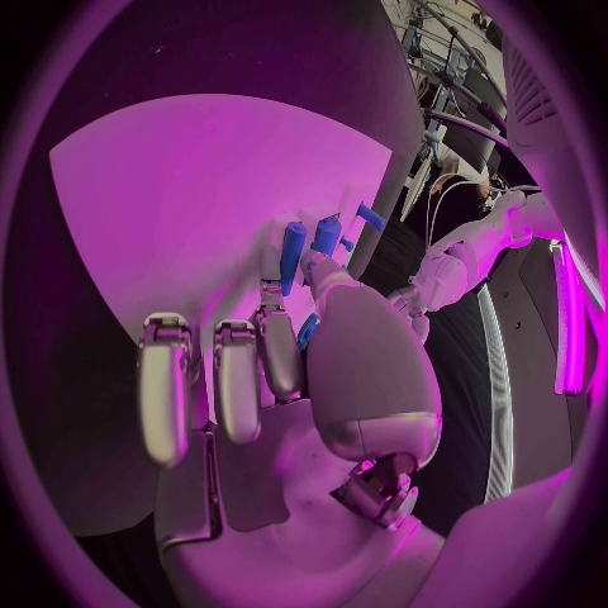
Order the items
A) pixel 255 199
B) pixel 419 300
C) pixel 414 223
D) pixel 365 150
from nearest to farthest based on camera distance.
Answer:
pixel 255 199 < pixel 365 150 < pixel 419 300 < pixel 414 223

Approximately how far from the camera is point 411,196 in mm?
1267

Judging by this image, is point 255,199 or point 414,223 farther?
point 414,223

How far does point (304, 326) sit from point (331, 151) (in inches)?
11.11

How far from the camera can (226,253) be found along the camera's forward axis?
0.344 ft

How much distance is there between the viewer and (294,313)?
27.4 centimetres

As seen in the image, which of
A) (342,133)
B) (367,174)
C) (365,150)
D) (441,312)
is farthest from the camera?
(441,312)

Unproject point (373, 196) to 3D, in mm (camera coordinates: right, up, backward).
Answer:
(141, 162, -284)

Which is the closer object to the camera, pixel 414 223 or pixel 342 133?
pixel 342 133

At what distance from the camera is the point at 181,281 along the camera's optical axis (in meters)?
0.086

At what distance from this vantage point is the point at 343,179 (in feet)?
0.564

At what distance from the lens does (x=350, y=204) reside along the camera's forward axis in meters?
0.215

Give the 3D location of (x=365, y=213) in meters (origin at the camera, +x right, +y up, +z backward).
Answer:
(0.101, 0.110, -0.235)

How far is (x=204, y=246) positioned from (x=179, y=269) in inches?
0.71

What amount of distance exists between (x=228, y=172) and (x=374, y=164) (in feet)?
0.783

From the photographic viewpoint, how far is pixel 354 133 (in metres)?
0.139

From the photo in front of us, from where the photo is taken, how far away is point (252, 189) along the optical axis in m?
0.095

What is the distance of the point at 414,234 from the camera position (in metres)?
1.715

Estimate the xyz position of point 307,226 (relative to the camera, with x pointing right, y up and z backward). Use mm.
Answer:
(7, 53, -141)

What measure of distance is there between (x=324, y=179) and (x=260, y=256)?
8.7 centimetres

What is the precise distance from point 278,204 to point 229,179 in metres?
0.045

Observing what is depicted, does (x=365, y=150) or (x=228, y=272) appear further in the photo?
(x=365, y=150)
